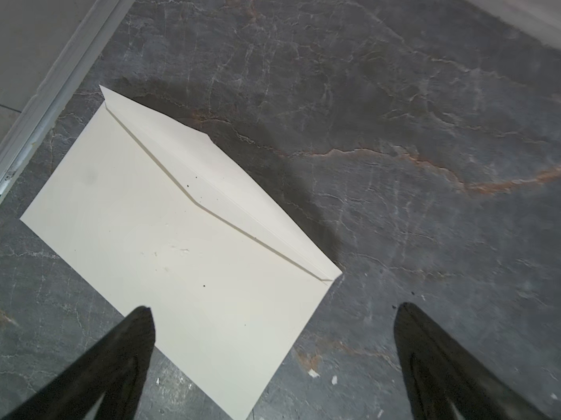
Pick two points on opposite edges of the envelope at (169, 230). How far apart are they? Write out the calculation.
Physical span ≈ 21.9 cm
Edge pixels: (75, 141), (292, 345)
Apparent span = √((292 − 75)² + (345 − 141)²) = 298 px
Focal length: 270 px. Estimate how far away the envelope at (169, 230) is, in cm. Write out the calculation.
Distance = focal length × physical span ÷ apparent span = 270 × 21.9 ÷ 298 = 19.8 cm
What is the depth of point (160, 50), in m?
0.216
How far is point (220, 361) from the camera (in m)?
0.183
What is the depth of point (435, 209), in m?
0.183
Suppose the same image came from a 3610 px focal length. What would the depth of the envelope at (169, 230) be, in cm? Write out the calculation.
Distance = focal length × physical span ÷ apparent span = 3610 × 21.9 ÷ 298 = 265.3 cm
